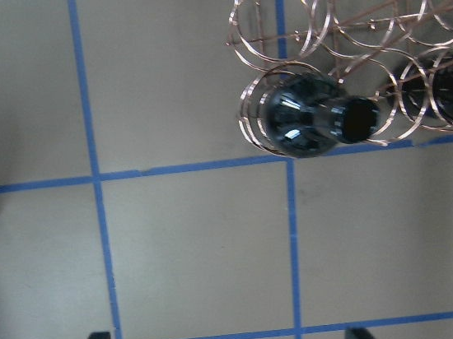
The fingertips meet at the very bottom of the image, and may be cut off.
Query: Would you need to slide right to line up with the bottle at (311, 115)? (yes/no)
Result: yes
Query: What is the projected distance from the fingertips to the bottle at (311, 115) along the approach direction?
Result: 0.124 metres in the pointing direction.
